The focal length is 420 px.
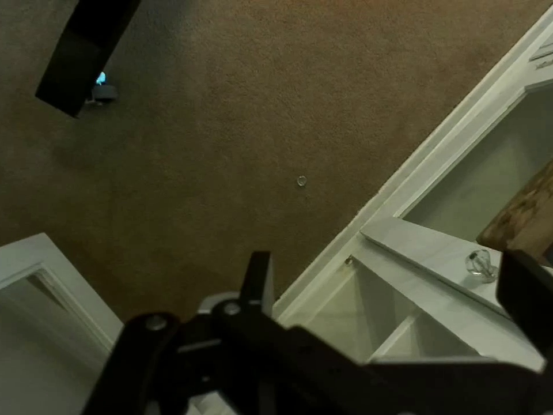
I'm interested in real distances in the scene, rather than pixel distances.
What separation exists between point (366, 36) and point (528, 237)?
1.916ft

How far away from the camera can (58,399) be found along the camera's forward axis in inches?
27.07

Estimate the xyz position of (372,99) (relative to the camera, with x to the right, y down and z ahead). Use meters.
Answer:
(0.209, -0.234, 0.903)

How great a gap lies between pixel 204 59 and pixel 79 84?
241mm

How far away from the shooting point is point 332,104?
903 mm

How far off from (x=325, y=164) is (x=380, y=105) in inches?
6.91

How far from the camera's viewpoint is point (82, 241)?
0.928 m

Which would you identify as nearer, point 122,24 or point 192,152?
point 122,24

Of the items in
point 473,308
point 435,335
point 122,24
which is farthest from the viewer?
point 122,24

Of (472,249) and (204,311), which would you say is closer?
(204,311)

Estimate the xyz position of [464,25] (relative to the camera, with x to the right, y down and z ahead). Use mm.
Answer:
(406, -396, 891)

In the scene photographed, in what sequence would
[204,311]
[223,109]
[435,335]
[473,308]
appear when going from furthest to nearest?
[223,109]
[435,335]
[473,308]
[204,311]

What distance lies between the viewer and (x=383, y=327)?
0.863 metres

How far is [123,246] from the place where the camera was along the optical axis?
0.934 meters

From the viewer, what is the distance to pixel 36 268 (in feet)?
2.455

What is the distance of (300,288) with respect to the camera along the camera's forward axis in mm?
902

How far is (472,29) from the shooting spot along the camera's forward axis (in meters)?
0.894

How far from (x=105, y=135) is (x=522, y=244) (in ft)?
2.577

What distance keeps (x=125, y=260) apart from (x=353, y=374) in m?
0.926

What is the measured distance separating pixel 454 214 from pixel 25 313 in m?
0.805

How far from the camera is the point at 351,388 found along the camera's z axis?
77 millimetres

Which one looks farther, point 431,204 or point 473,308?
point 431,204

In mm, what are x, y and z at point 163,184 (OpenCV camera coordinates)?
(-237, -48, 915)
